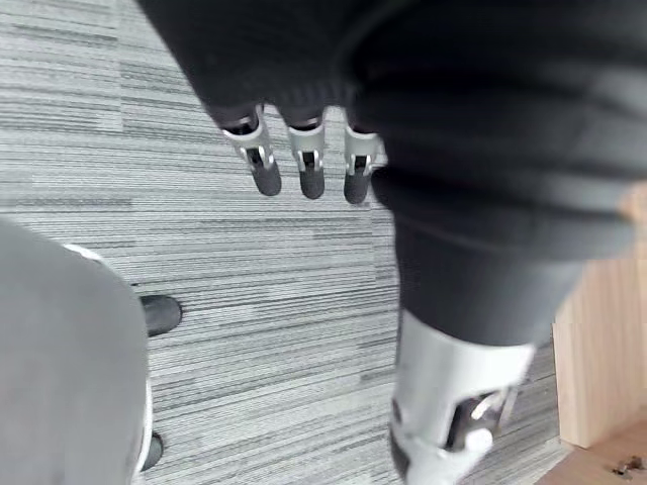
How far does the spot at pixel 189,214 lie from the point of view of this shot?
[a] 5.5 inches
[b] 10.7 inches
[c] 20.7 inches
c

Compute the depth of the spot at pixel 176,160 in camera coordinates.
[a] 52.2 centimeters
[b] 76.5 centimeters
a

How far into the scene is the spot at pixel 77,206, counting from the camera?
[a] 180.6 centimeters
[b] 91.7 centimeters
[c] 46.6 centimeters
c

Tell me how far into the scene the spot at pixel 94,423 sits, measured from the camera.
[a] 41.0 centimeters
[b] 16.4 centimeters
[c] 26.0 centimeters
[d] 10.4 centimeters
d

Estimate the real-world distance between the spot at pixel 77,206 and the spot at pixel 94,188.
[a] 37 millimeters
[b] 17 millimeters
a

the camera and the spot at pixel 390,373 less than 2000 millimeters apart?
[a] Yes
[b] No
a

